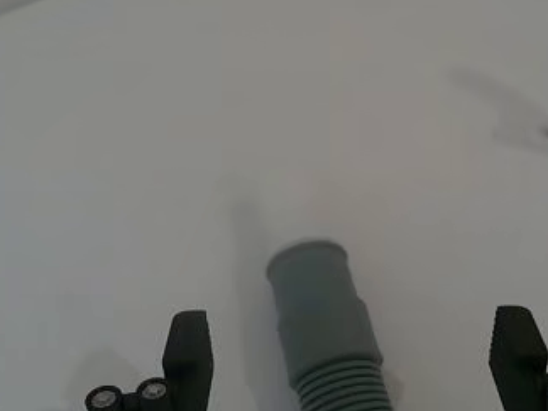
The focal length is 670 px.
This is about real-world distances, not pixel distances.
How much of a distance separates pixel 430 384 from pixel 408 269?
0.136 feet

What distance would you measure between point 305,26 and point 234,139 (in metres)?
0.070

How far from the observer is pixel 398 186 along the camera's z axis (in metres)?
0.248

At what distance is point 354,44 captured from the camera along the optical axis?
0.294 metres

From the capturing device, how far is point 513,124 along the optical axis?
266mm

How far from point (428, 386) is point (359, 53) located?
0.151 metres

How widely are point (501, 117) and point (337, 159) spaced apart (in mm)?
72

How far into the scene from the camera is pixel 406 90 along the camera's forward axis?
278 mm

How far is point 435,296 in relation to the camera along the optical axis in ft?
0.724

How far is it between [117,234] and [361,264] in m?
0.089

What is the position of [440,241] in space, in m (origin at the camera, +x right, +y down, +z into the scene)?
(0.060, 0.013, 0.234)

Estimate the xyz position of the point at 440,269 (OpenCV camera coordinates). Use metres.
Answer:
(0.058, 0.022, 0.227)

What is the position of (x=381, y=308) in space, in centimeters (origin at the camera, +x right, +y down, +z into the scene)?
(3.6, 3.4, 21.9)

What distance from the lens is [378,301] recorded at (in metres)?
0.220

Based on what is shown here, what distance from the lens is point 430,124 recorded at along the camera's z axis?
0.266 m

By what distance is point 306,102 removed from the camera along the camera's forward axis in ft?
0.909

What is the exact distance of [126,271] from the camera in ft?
0.787

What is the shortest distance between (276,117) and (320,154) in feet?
0.087
